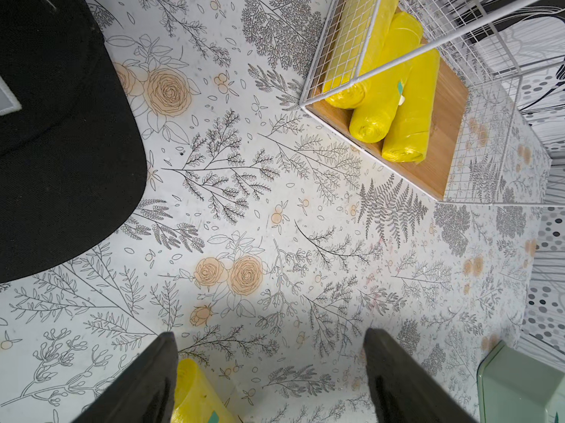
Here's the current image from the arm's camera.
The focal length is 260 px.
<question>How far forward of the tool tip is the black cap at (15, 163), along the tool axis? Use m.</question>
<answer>0.090</answer>
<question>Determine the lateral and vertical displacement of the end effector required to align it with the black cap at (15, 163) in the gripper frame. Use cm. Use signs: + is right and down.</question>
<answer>[-15.8, -3.1]</answer>
